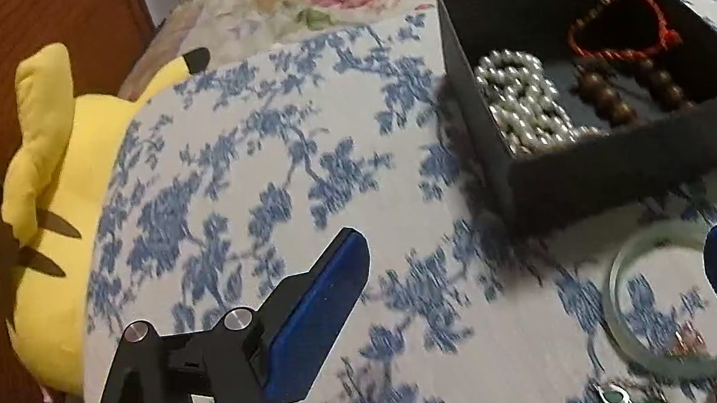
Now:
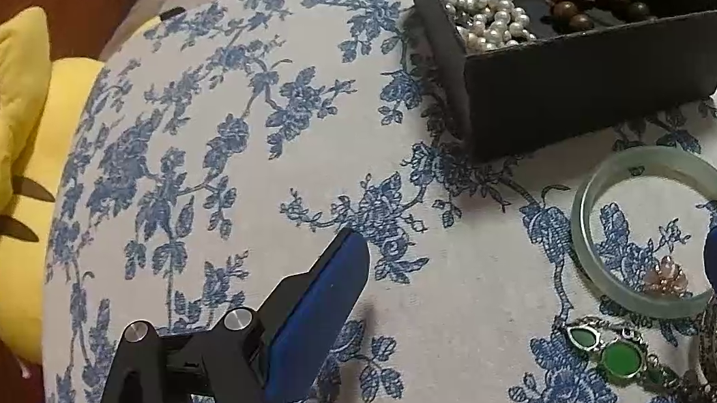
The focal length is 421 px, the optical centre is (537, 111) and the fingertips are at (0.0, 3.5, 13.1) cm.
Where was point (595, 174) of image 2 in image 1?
[623, 248]
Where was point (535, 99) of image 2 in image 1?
[571, 187]
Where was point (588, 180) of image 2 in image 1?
[617, 254]
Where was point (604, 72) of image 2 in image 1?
[633, 159]
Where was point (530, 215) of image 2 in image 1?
[565, 288]
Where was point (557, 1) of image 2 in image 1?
[584, 73]
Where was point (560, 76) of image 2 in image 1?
[592, 162]
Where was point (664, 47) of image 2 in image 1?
[688, 131]
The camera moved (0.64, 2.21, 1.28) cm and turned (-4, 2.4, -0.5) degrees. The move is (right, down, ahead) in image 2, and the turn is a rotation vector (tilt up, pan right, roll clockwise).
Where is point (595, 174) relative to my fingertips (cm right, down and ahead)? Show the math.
Same point in image 1: (623, 248)
Lens distortion: too large to triangulate
Depth by eye: about 15.7 cm
Right of the camera = (x - centre x) * depth / focal length = (595 - 537) * 15.7 / 421 = 2.2 cm
Down from the camera = (y - centre y) * depth / focal length = (174 - 111) * 15.7 / 421 = 2.3 cm
From the fingertips = (right, down, depth) - fingertips = (2.2, 2.3, 15.7) - (0.0, 3.5, 13.1) = (2.2, -1.2, 2.6) cm
Between the fingers? no
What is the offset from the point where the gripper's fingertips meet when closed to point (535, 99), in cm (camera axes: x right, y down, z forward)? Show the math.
Same point in image 1: (571, 187)
Lens distortion: small
Without the rotation = (571, 187) rotated by (4, -2.4, 0.5) degrees = (553, 157)
Parallax in y = 157 - 99 = 58 px
Pixels from centre = 157 - 111 = 46 px
Depth = (focal length * move down - pixels from centre * move ahead) / parallax = (421 * 2.21 - 46 * 1.28) / 58 = (930.41 - 58.88) / 58 = 871.53 / 58 = 15.0 cm
Right of the camera = (x - centre x) * depth / focal length = (535 - 537) * 15.0 / 421 = -0.1 cm
Down from the camera = (y - centre y) * depth / focal length = (99 - 111) * 15.0 / 421 = -0.4 cm
From the fingertips = (right, down, depth) - fingertips = (-0.1, -0.4, 15.0) - (0.0, 3.5, 13.1) = (-0.1, -3.9, 1.9) cm
Between the fingers? no
